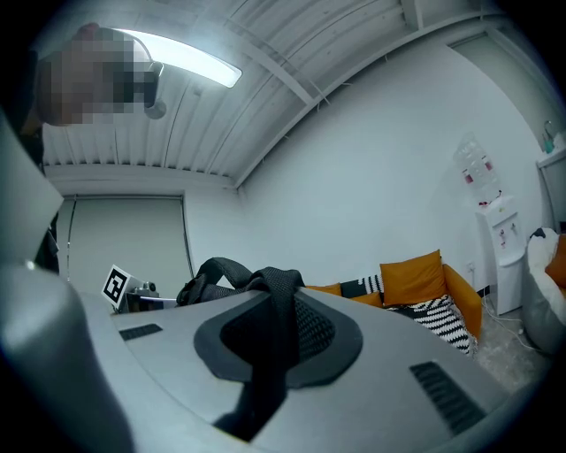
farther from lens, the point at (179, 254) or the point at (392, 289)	point at (179, 254)
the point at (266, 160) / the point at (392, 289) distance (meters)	2.32
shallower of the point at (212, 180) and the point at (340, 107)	point at (340, 107)
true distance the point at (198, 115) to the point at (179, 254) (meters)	1.83
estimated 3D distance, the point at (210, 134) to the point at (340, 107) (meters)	1.68
